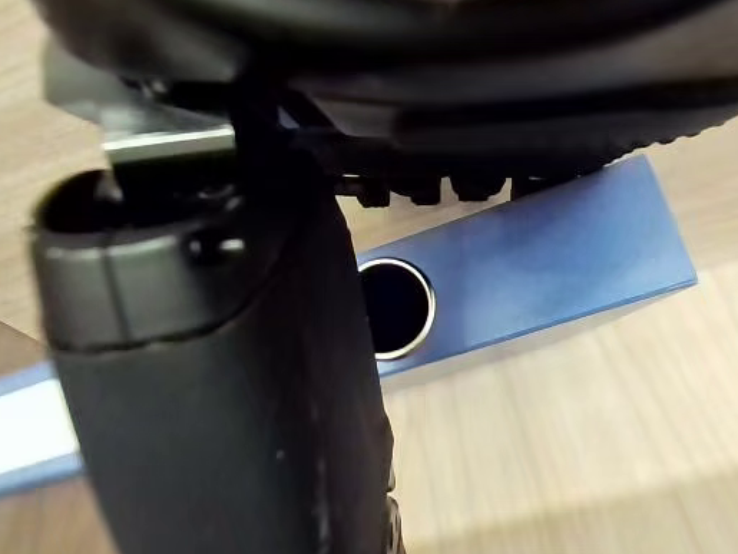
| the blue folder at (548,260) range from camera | 12 centimetres |
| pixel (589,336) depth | 27 centimetres |
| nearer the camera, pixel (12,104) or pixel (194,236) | pixel (194,236) |
